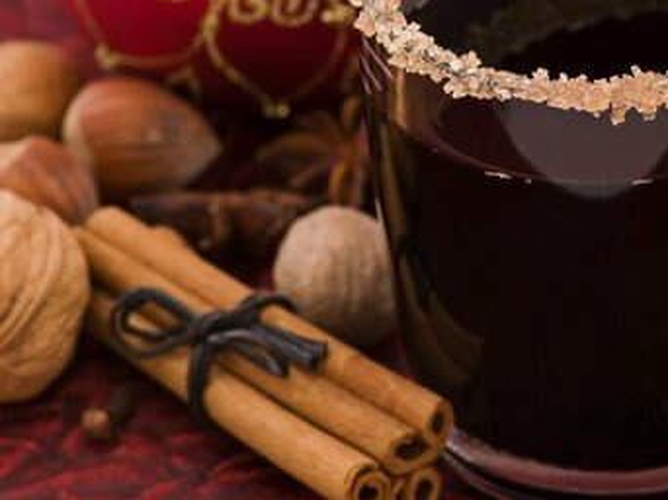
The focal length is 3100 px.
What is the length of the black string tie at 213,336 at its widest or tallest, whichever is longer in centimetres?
3.5
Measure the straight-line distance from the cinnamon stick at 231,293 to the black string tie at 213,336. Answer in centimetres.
1.4
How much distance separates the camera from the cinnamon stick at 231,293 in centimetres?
50.7
